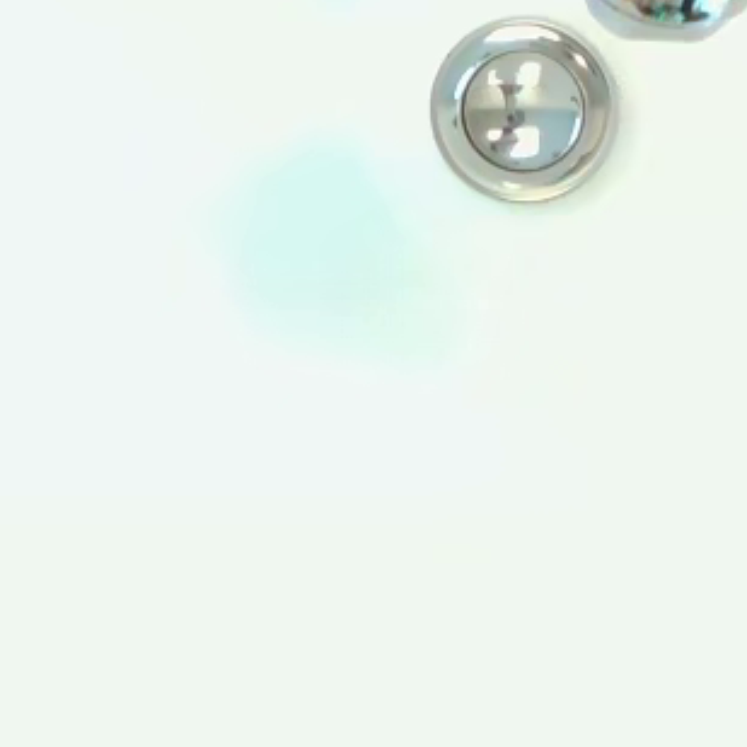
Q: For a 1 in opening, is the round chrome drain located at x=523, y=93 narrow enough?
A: no
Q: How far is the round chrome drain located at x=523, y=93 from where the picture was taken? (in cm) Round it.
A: 48 cm
